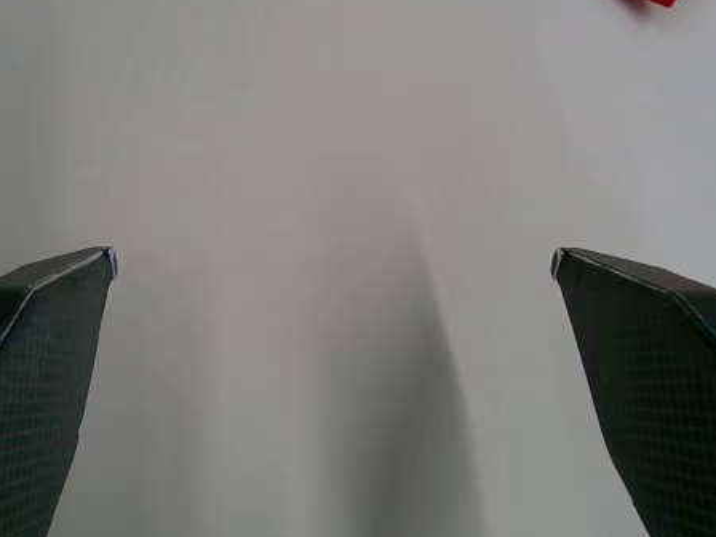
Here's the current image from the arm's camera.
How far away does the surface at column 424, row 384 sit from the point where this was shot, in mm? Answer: 115 millimetres
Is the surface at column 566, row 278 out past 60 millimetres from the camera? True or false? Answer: true
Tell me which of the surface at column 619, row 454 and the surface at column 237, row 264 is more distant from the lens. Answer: the surface at column 237, row 264
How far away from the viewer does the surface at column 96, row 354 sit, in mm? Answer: 95 millimetres
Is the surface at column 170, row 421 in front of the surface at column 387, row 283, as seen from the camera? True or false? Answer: true
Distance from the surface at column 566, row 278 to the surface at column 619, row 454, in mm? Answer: 27 millimetres
